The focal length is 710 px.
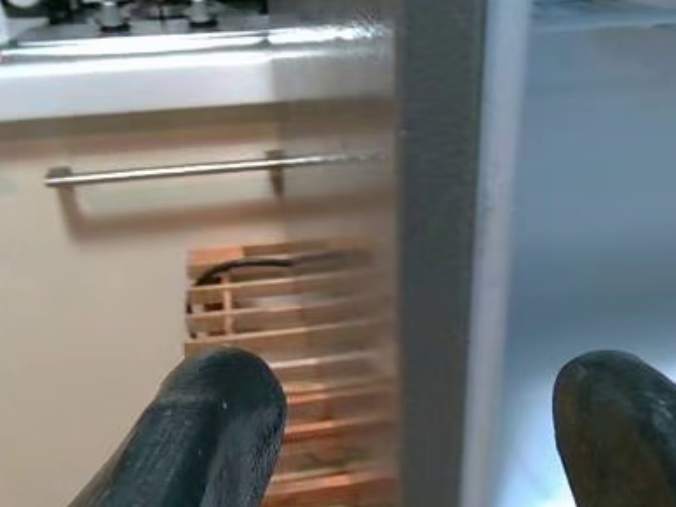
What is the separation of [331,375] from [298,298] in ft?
0.556

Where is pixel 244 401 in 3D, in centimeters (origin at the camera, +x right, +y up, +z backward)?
(-1.1, -1.8, -8.5)

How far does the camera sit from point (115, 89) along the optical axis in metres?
0.569

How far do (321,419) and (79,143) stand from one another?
1.061 feet

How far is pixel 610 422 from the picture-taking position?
3.27 inches

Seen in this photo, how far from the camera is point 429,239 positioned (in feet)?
0.655

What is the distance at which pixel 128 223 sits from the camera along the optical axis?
0.617 meters

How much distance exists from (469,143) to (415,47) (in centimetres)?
2.9

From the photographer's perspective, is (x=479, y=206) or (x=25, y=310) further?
(x=25, y=310)

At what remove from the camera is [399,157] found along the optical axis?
188 mm

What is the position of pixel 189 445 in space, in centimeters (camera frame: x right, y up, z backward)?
(-1.5, -1.9, -7.0)

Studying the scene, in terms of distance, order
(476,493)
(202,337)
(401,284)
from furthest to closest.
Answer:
(202,337), (476,493), (401,284)

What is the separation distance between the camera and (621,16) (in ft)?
0.982

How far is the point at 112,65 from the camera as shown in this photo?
574 mm

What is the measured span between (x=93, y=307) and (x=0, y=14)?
0.518 meters

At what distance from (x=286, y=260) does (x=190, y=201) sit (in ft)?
0.323

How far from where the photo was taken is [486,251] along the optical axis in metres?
0.205

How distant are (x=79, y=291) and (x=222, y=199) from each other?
0.153 m

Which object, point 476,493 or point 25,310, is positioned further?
point 25,310

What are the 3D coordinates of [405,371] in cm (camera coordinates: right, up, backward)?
(2.1, -3.7, -21.8)

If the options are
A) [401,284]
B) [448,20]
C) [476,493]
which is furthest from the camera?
[476,493]

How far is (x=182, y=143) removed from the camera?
1.966 feet

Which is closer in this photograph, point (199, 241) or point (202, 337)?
point (202, 337)
